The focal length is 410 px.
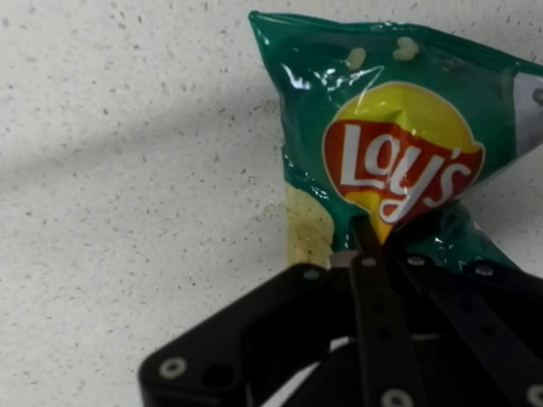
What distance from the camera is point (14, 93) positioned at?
194 mm

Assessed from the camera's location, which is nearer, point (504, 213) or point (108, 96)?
point (108, 96)

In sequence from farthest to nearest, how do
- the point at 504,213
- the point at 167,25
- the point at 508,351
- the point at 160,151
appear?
the point at 504,213, the point at 160,151, the point at 167,25, the point at 508,351

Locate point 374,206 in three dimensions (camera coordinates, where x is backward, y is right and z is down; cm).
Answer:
(-14.5, 3.6, 0.1)

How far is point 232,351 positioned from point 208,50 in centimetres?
15.3

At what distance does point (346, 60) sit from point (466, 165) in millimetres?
52

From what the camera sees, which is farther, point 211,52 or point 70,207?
point 70,207

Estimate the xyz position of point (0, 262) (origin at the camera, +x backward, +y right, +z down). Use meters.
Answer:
(-0.229, -0.144, 0.031)

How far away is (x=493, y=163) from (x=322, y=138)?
0.057 metres

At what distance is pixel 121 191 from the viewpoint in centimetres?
22.3

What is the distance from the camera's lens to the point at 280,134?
8.80 inches

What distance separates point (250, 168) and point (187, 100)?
4.9cm

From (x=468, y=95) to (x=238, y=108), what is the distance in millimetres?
118

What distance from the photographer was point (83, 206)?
0.223 metres

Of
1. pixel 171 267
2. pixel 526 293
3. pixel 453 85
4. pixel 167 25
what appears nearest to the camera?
pixel 526 293

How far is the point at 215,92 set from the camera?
208 mm

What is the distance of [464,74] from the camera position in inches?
5.08

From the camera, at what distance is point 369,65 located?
0.132 meters

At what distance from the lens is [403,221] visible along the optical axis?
14.1 centimetres

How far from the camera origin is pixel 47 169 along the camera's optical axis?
211 mm

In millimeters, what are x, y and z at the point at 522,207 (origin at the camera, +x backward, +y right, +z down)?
(-277, 174, 3)

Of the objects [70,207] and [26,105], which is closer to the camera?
[26,105]

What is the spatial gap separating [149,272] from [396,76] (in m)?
0.182
